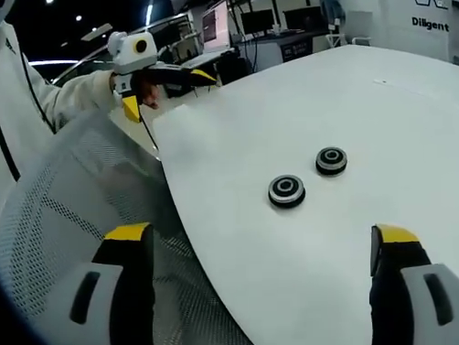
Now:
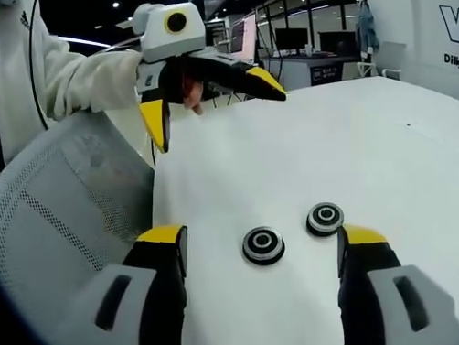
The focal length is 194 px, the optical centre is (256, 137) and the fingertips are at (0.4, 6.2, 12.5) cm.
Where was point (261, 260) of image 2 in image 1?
[287, 203]
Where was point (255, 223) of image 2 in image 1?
[275, 175]
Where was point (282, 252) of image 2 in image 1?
[304, 192]
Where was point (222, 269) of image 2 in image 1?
[254, 220]
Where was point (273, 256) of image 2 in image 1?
[297, 198]
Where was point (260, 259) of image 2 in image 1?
[286, 202]
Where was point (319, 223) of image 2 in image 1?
[327, 163]
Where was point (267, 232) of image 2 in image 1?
[288, 179]
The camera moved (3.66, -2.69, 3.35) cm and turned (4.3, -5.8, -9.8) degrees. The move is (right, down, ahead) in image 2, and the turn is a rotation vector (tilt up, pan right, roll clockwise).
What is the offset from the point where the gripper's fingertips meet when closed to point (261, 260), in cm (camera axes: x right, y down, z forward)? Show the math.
Match in image 1: (287, 203)
Lens distortion: large, but it has little effect on this depth
Without the rotation = (287, 203) rotated by (-4.3, 5.8, 9.8) degrees = (295, 227)
Parallax in x = 295 − 261 = 34 px
Pixels from centre = 295 − 256 = 39 px
Depth = (focal length × move right − pixels from centre × move ahead) ÷ parallax = (194 × 3.66 − 39 × 3.35) ÷ 34 = (710.04 − 130.65) ÷ 34 = 579.39 ÷ 34 = 17.0 cm
Right of the camera ≈ 0.4 cm
Down from the camera ≈ 12.6 cm
Offset = (right, down, depth) − fingertips = (0.4, 12.6, 17.0) − (0.4, 6.2, 12.5) = (0.0, 6.4, 4.5) cm
Is that point where the fingertips would close? no
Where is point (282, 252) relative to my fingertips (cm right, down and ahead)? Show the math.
Match in image 1: (304, 192)
Lens distortion: too large to triangulate
Depth by eye ≈ 17.5 cm
Right of the camera ≈ 2.7 cm
Down from the camera ≈ 11.9 cm
Offset = (right, down, depth) − fingertips = (2.7, 11.9, 17.5) − (0.4, 6.2, 12.5) = (2.3, 5.7, 5.0) cm
Is that point where the fingertips would close? no
